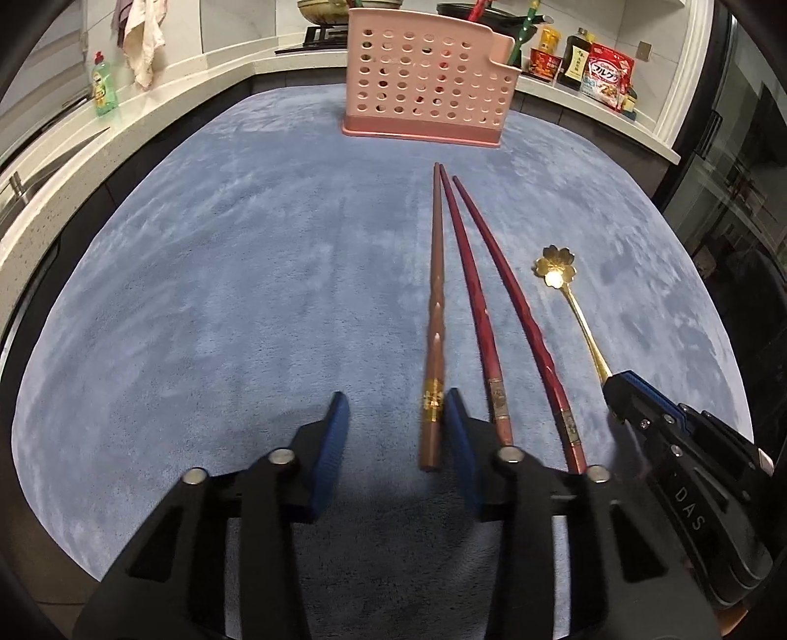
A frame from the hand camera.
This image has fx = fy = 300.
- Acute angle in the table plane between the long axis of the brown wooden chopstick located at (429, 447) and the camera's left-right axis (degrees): 85
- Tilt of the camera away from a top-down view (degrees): 34
